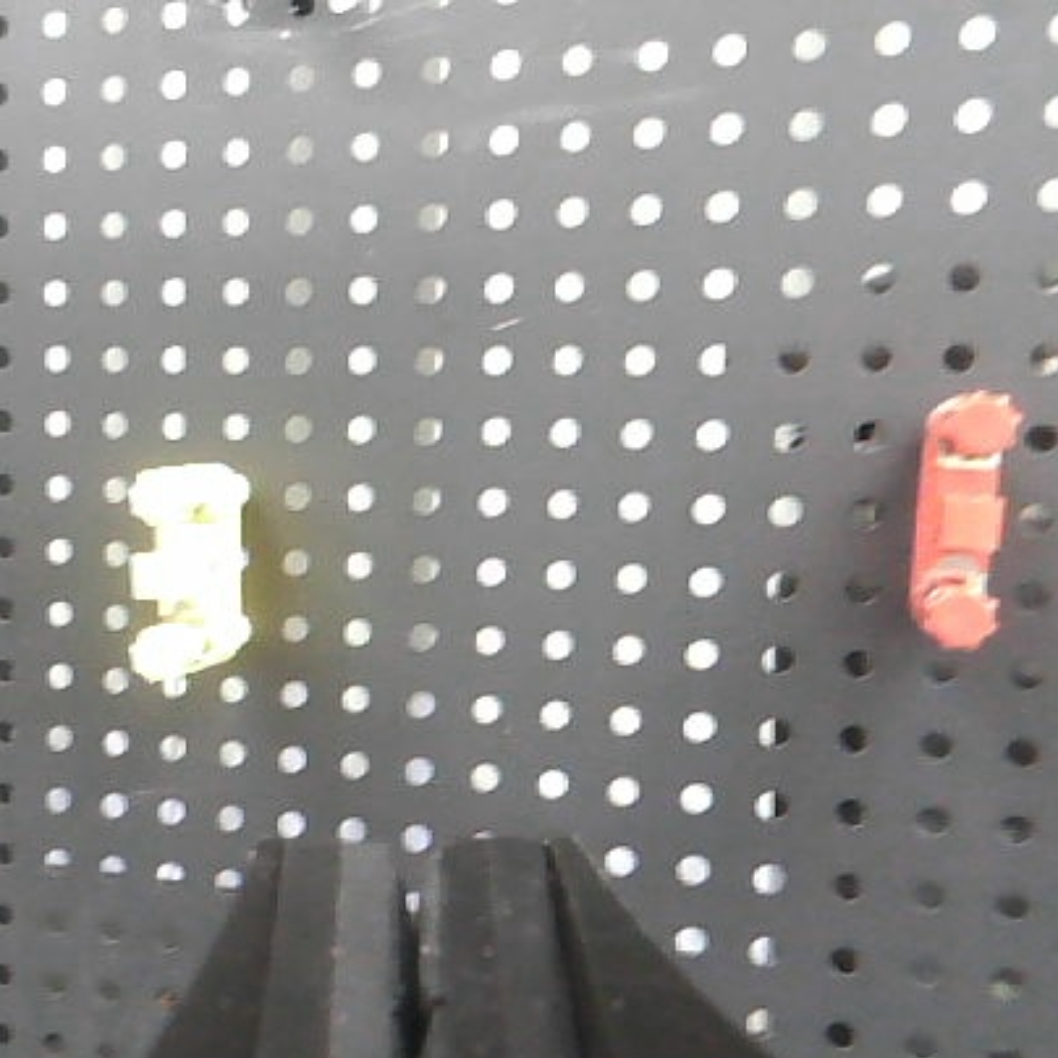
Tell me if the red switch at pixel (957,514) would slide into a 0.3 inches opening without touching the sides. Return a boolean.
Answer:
false
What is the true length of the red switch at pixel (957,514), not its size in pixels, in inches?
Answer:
~2.0 inches
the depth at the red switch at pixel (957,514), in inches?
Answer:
~10.0 inches
